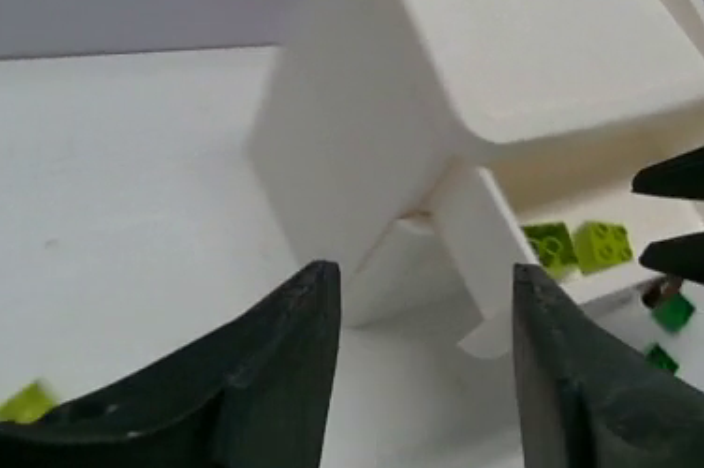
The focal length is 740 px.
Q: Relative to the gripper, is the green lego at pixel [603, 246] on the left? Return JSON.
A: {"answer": false}
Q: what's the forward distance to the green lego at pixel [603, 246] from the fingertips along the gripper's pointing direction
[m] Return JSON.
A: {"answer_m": 0.186}
